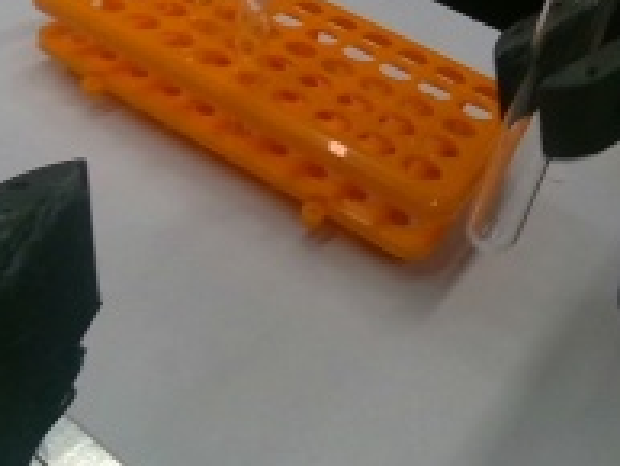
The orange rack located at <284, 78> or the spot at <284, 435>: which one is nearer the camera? spot at <284, 435>
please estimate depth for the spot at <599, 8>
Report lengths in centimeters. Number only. 16.0
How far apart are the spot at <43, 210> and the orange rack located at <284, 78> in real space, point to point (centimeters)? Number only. 25.5
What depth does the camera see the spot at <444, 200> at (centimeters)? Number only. 28.8
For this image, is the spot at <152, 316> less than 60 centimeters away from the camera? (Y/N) Y
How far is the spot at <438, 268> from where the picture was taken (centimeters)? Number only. 32.8
